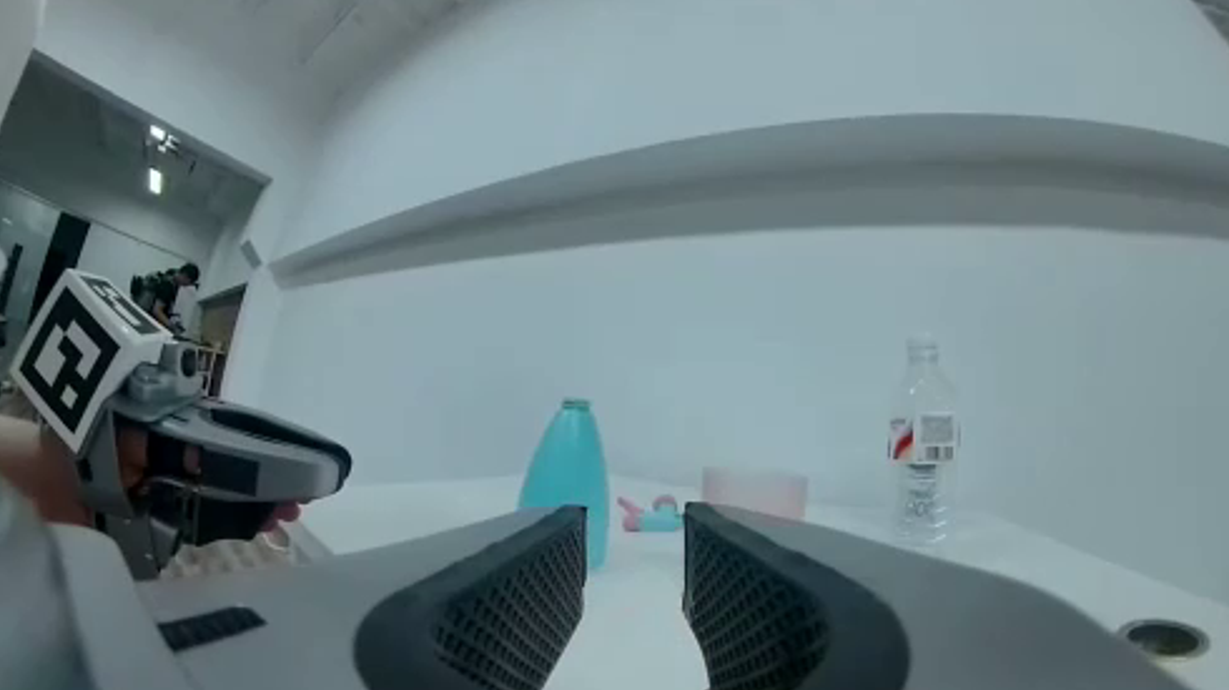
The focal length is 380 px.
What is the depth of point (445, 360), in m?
1.179
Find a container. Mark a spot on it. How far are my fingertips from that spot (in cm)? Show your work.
Where the fingertips would meet: at (607, 500), depth: about 10.7 cm
Container: at (563, 465), depth: about 29.7 cm
Ahead = object depth - fingertip depth = 29.7 - 10.7 = 19.0 cm
Right of the fingertips: about -4.9 cm
Down from the fingertips: about 6.4 cm
Distance = sqrt(ahead^2 + right^2 + down^2) = sqrt(19.0^2 + (-4.9)^2 + 6.4^2) = 20.6 cm
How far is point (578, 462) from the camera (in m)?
0.301
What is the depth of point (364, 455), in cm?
127.2
